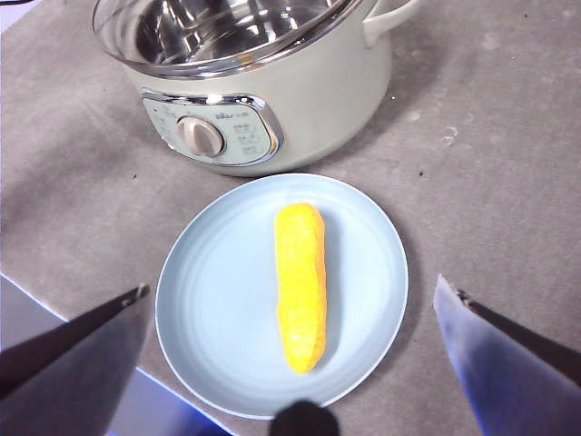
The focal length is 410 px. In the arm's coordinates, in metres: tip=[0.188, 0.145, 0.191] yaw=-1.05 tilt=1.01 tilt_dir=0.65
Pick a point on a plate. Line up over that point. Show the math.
Plate: at (216, 286)
Spot straight below the gripper: (346, 411)
Error right in the picture ≈ -0.104 m
Error up in the picture ≈ 0.098 m
Picture right, in the arm's axes = (cos(yaw), sin(yaw)) = (cos(-1.05), sin(-1.05)) = (0.498, -0.867)
Picture up, in the arm's axes = (-sin(yaw), cos(yaw)) = (0.867, 0.498)
Move = error right × picture right + error up × picture up = -0.104 × (0.498, -0.867) + 0.098 × (0.867, 0.498) = (0.033, 0.139) m
Goal = tip + move = (0.188, 0.145) + (0.033, 0.139) = (0.221, 0.284) m
Distance to move = √(0.033² + 0.139²) = 0.143 m
Lined up already (within 0.02 m)? 0.143 ≥ 0.02, so no
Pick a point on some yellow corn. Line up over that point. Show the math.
Yellow corn: at (300, 226)
Spot straight below the gripper: (346, 411)
Error right in the picture ≈ -0.026 m
Error up in the picture ≈ 0.124 m
Picture right, in the arm's axes = (cos(yaw), sin(yaw)) = (cos(-1.05), sin(-1.05)) = (0.498, -0.867)
Picture up, in the arm's axes = (-sin(yaw), cos(yaw)) = (0.867, 0.498)
Move = error right × picture right + error up × picture up = -0.026 × (0.498, -0.867) + 0.124 × (0.867, 0.498) = (0.095, 0.084) m
Goal = tip + move = (0.188, 0.145) + (0.095, 0.084) = (0.283, 0.229) m
Distance to move = √(0.095² + 0.084²) = 0.127 m
Lined up already (within 0.02 m)? 0.127 ≥ 0.02, so no
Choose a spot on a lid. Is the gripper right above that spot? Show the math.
Lid: at (186, 38)
Spot straight below the gripper: (346, 411)
Error right in the picture ≈ -0.145 m
Error up in the picture ≈ 0.356 m
Picture right, in the arm's axes = (cos(yaw), sin(yaw)) = (cos(-1.05), sin(-1.05)) = (0.498, -0.867)
Picture up, in the arm's axes = (-sin(yaw), cos(yaw)) = (0.867, 0.498)
Move = error right × picture right + error up × picture up = -0.145 × (0.498, -0.867) + 0.356 × (0.867, 0.498) = (0.236, 0.303) m
Goal = tip + move = (0.188, 0.145) + (0.236, 0.303) = (0.424, 0.448) m
Distance to move = √(0.236² + 0.303²) = 0.384 m
Lined up (within 0.02 m)? 0.384 ≥ 0.02, so no
